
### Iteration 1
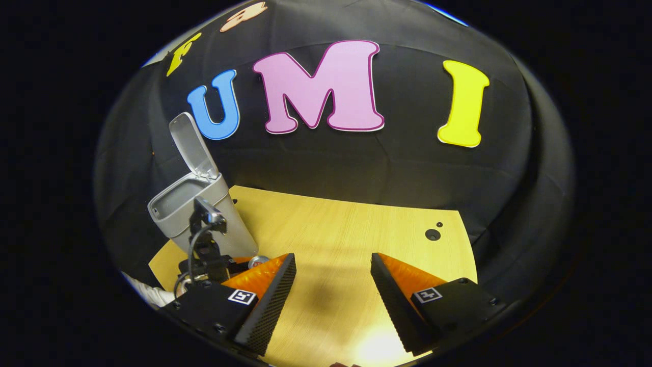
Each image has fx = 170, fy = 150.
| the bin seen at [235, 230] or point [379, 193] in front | the bin seen at [235, 230] |
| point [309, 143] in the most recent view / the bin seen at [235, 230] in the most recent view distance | 36 centimeters |
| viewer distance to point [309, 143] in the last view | 49 centimeters |

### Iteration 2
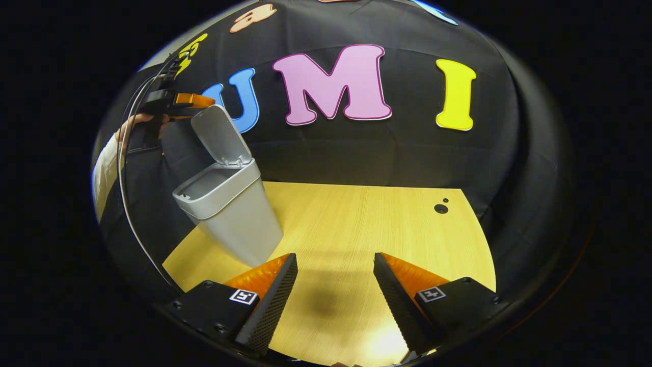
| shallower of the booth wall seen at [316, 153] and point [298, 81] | point [298, 81] |

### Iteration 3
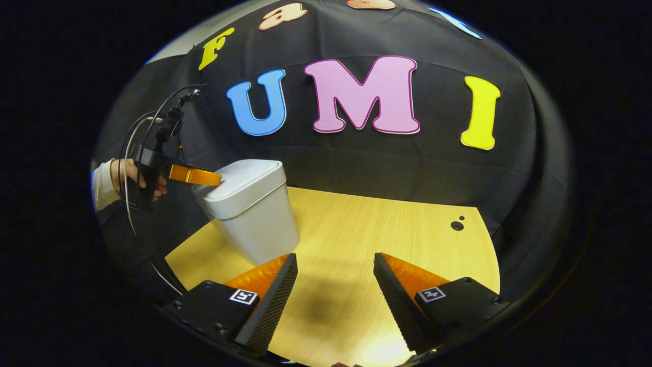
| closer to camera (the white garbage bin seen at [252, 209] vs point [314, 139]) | the white garbage bin seen at [252, 209] |
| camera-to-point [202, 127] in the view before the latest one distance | 34 centimeters |
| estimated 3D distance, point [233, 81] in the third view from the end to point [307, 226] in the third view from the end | 64 centimeters |
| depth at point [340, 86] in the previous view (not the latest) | 41 centimeters |
